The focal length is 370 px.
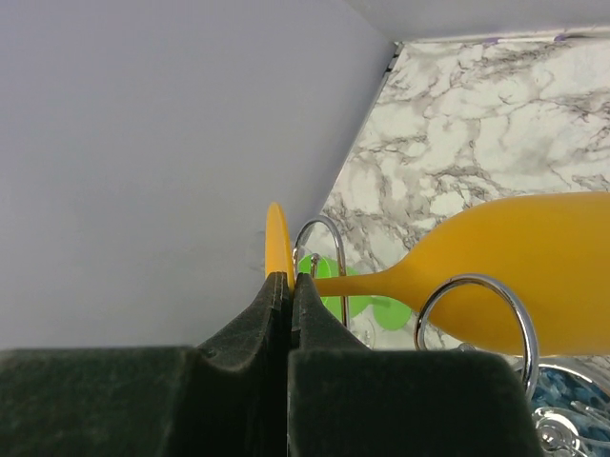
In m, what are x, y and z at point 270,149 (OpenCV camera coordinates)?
(-0.073, -0.157, 0.723)

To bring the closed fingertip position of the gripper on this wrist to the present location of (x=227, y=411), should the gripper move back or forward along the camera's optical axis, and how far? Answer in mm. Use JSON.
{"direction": "back", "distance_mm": 99}

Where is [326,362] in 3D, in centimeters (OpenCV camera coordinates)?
(0.2, 1.1, 3.2)

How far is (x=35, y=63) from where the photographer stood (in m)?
0.51

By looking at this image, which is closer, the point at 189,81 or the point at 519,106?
the point at 519,106

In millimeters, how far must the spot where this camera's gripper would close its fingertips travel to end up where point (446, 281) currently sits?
65

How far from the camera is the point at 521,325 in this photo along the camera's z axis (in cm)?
14.8

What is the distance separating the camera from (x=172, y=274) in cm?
72.2

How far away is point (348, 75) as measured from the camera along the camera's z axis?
2.443 feet

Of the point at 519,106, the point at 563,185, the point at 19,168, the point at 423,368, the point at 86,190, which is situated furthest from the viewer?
the point at 86,190

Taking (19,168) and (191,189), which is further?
(191,189)

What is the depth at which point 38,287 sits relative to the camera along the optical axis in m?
0.61

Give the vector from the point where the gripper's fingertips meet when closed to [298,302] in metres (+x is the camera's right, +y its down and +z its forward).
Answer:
(0.003, 0.000, -0.044)

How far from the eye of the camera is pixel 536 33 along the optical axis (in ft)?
1.67

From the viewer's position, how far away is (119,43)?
1.790 ft

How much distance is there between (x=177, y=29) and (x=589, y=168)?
595 millimetres

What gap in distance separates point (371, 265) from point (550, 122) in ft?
1.05

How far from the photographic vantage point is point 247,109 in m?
0.67

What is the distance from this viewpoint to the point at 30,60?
50.6 cm

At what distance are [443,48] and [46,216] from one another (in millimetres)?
708

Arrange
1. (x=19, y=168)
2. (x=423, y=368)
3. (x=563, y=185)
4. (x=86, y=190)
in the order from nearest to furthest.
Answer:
(x=423, y=368) → (x=563, y=185) → (x=19, y=168) → (x=86, y=190)

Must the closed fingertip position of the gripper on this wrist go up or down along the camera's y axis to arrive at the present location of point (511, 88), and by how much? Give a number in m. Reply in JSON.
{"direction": "up", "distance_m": 0.219}

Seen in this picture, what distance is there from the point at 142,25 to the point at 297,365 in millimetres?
657

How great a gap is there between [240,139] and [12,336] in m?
0.52

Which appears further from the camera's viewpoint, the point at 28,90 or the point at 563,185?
the point at 28,90

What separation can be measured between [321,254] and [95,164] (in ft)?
1.39

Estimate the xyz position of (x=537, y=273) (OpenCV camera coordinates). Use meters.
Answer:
(0.093, 0.017, 0.151)
